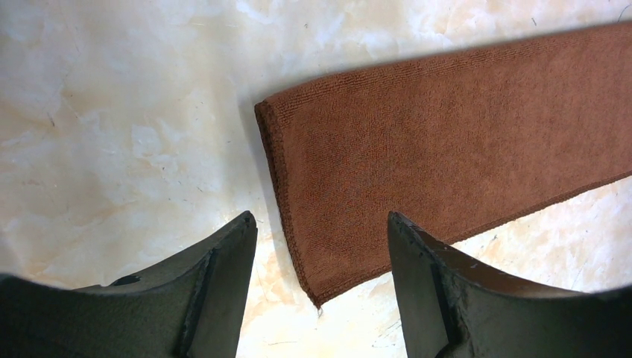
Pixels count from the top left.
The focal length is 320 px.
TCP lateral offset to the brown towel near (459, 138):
Right 4.0 in
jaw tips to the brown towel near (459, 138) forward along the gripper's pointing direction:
3.6 in
